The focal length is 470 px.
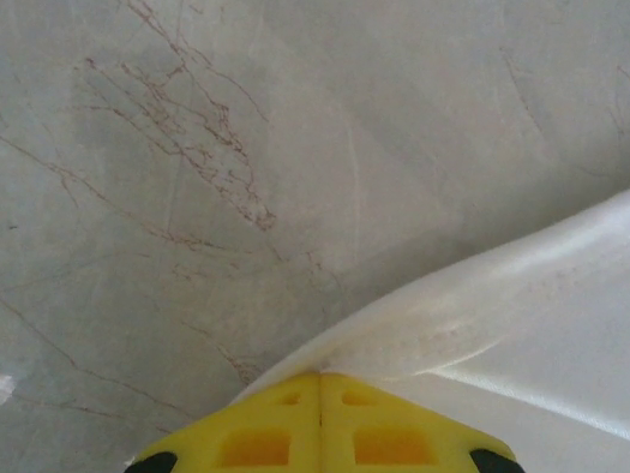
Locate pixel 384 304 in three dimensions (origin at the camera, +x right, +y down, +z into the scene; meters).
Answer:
(0.014, 0.013, 0.093)

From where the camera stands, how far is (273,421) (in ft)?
0.239

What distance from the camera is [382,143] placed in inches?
3.41

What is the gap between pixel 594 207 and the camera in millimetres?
102

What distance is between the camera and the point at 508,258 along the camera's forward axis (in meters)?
0.097

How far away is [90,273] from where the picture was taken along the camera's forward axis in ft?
0.256

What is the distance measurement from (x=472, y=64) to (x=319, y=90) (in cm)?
3.1

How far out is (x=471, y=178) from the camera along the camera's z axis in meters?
0.093

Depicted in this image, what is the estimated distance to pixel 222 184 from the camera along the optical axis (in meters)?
0.081

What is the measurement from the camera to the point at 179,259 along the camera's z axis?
0.267ft

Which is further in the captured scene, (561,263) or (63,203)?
(561,263)

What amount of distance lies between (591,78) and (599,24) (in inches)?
0.42

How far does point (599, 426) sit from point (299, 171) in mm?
99

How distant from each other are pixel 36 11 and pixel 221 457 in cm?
7.0

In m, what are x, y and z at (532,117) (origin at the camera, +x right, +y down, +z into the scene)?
(0.044, -0.024, 0.094)

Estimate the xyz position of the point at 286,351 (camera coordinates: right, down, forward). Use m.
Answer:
(-0.005, 0.022, 0.091)

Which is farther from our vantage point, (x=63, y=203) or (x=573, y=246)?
(x=573, y=246)

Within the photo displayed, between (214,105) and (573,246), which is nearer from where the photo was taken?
(214,105)

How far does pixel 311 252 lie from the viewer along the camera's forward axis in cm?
8.8

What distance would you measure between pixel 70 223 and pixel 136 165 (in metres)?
0.014

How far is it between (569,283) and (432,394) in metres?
0.039
